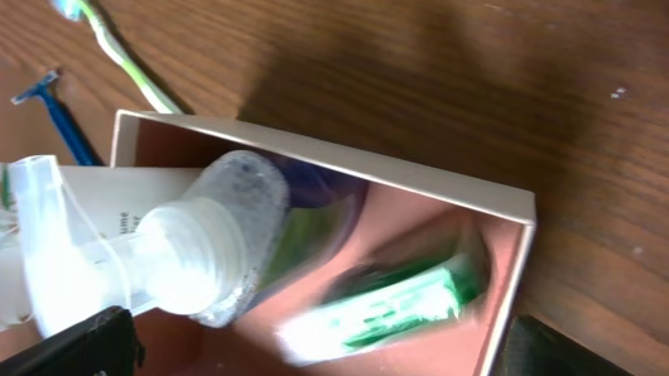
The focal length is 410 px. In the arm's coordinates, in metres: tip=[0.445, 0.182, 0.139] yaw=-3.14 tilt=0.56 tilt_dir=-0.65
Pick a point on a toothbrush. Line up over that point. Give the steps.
Toothbrush: pixel (71, 3)
Going straight down, the gripper lands at: (436, 235)
Offset right in the image ≈ -0.292 m
Offset up in the image ≈ 0.165 m
Image right, in the arm's axes = (cos(yaw), sin(yaw)) = (cos(-3.14), sin(-3.14)) = (-1.000, -0.002)
Image up, in the arm's axes = (-sin(yaw), cos(yaw)) = (0.002, -1.000)
Move = offset right × image right + offset up × image up = -0.292 × (-1.000, -0.002) + 0.165 × (0.002, -1.000) = (0.292, -0.164) m
New position = tip + move = (0.445, 0.182) + (0.292, -0.164) = (0.737, 0.018) m
Length of the move = √(0.292² + (-0.164)²) = 0.335 m
Lined up already (within 0.02 m)? 0.335 ≥ 0.02, so no
